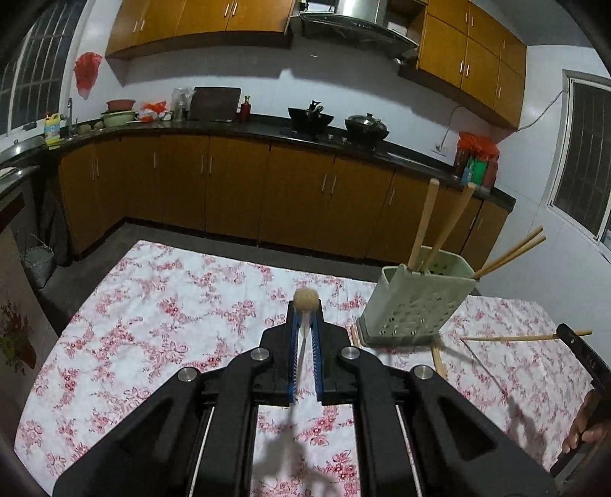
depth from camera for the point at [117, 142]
Maybe 111.6 cm.
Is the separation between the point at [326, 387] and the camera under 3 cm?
no
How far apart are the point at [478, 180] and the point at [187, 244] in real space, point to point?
I get 238.2 cm.
